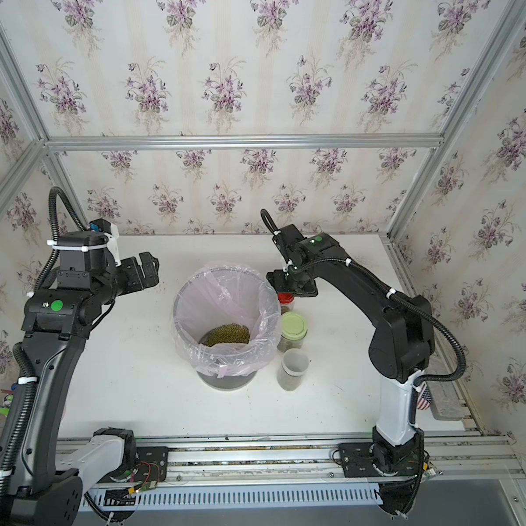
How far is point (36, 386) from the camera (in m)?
0.391
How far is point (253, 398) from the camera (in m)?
0.850
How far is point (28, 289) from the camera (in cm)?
91.1
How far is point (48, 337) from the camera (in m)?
0.414
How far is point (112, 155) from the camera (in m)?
1.019
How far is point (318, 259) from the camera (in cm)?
63.0
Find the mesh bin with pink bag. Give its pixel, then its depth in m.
(226, 324), 0.952 m
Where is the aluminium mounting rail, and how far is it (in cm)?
(217, 460), 76.3 cm
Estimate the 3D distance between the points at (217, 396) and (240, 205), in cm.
65.9
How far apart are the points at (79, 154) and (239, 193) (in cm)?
53.4
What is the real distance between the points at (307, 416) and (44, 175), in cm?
103.6
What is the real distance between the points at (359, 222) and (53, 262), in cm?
110.3
